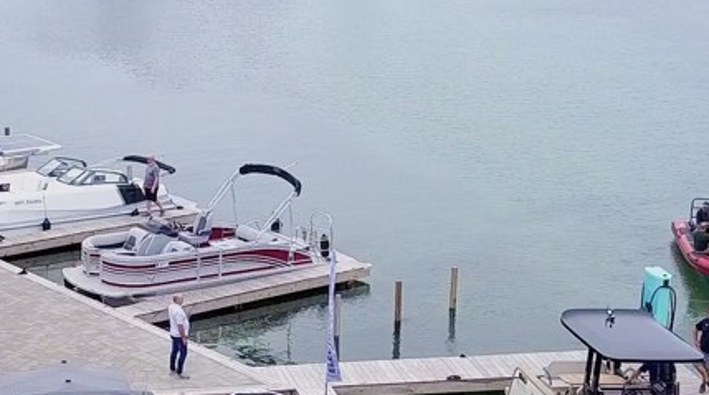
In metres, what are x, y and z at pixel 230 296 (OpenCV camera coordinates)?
(-2.53, 2.02, 30.43)

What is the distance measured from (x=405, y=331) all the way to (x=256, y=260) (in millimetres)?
3447

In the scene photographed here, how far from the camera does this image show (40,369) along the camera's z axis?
23.2 metres

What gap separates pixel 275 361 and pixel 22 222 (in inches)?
319

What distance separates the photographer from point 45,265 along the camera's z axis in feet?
109

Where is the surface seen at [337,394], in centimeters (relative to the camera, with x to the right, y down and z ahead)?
(-29, 339, 2578)

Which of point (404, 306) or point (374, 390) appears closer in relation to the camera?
point (374, 390)

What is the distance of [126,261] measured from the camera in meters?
29.8

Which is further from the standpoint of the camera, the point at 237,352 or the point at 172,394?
the point at 237,352

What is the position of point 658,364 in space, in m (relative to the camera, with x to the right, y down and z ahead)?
(4.72, 2.59, 23.18)

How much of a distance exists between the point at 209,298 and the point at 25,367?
6.02m

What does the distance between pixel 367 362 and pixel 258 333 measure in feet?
13.0

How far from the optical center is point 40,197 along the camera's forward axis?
3385cm

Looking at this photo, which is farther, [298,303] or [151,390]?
[298,303]

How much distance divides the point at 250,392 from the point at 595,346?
5.42m

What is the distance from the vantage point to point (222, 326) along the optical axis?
3020 cm

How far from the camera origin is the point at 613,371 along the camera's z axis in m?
24.1

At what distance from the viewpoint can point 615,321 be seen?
2445 centimetres

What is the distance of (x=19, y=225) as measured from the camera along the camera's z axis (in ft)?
110

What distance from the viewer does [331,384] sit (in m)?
25.5

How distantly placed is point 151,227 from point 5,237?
3.97 m
